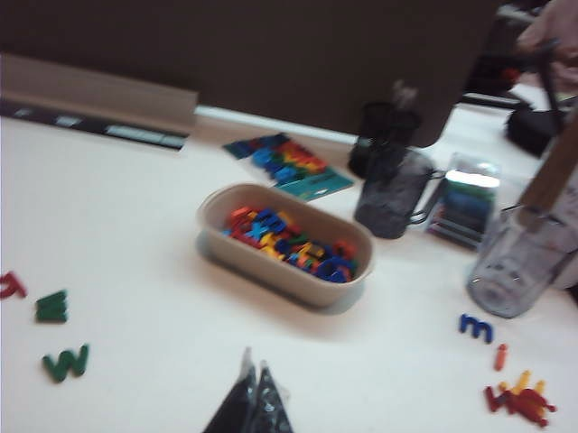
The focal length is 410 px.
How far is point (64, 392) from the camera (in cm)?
30.0
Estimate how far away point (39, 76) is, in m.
0.637
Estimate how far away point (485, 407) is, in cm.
35.8
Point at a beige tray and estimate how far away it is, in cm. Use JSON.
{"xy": [328, 229], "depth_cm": 46.7}
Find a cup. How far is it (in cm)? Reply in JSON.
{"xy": [528, 247], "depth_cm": 40.0}
